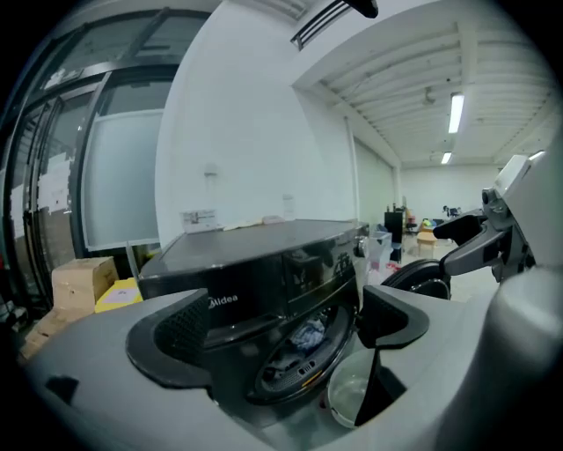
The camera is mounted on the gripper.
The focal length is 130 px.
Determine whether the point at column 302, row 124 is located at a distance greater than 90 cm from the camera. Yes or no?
yes
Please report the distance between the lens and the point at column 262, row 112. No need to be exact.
roughly 98 cm
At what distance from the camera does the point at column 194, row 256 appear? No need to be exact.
roughly 19 cm
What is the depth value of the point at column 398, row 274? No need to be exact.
roughly 36 cm
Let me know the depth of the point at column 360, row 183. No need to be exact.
roughly 226 cm
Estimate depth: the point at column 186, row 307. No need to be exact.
roughly 7 cm
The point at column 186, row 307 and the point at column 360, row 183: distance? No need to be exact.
roughly 279 cm
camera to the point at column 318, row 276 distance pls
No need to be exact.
roughly 25 cm
